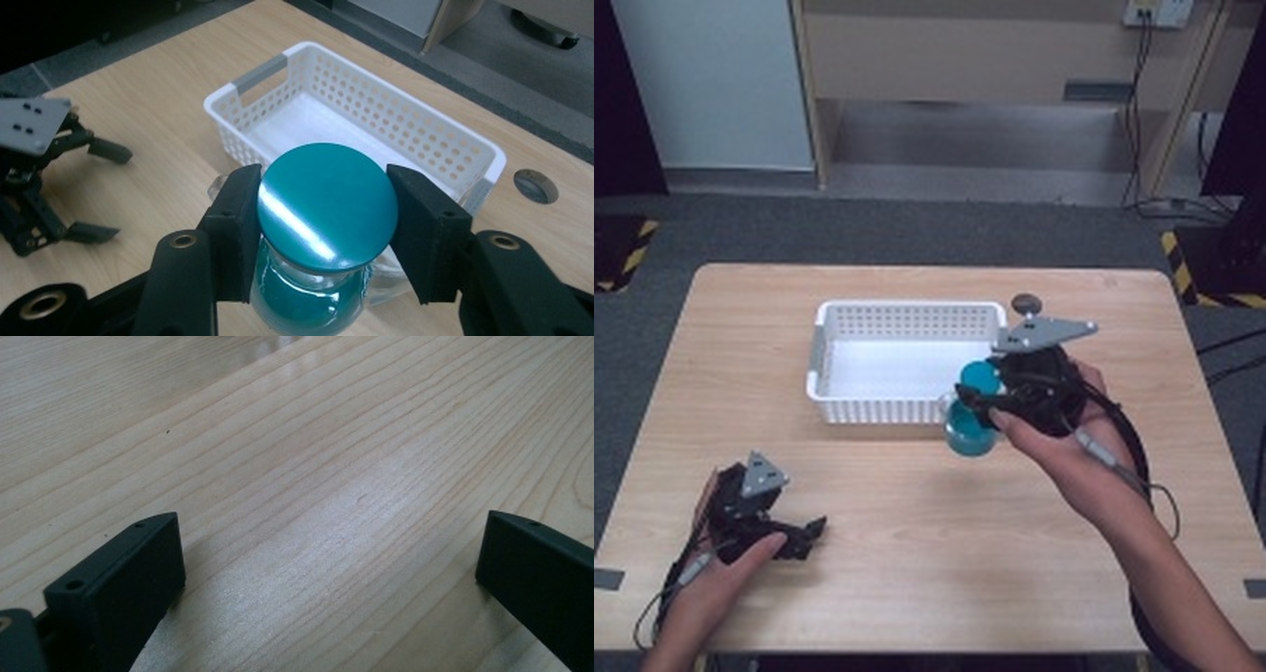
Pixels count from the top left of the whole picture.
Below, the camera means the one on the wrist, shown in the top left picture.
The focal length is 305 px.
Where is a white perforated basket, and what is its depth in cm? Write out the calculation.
Position in the image: (447, 139)
Opposite edges: (218, 90), (502, 150)
Apparent size = √((502 − 218)² + (150 − 90)²) = 290 px
Real size ≈ 29.3 cm
Depth = focal length × real size / apparent size = 305 × 29.3 / 290 = 30.8 cm
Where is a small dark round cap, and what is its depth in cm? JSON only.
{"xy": [535, 185], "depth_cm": 37.5}
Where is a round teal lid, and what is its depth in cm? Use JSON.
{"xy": [324, 206], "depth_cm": 8.2}
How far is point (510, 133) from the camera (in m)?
0.412
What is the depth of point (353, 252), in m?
0.076
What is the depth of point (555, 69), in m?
1.507
